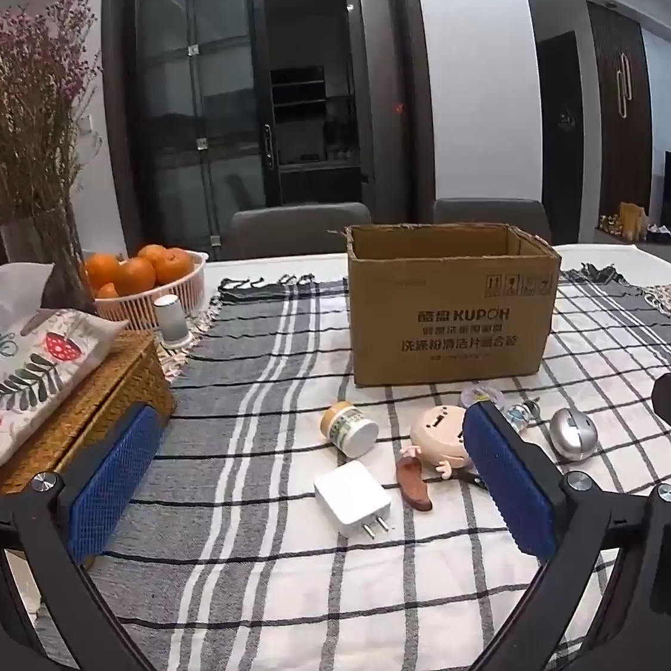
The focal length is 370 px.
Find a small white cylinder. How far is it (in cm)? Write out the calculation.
Position in the image: (167, 321)
Endpoints: (164, 295), (179, 347)
Apparent span = √((179 - 164)² + (347 - 295)²) = 54 px
Physical span ≈ 8.0 cm
Depth = focal length · physical span / apparent span = 370 · 8.0 / 54 = 54.8 cm
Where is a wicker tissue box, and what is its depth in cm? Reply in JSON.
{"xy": [76, 402], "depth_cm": 26.4}
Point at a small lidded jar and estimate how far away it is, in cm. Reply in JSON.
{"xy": [351, 426], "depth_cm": 30.3}
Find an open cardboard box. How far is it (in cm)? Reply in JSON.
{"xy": [453, 306], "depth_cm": 35.2}
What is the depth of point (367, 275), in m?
0.348
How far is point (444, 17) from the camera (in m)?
1.229
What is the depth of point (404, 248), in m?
0.477
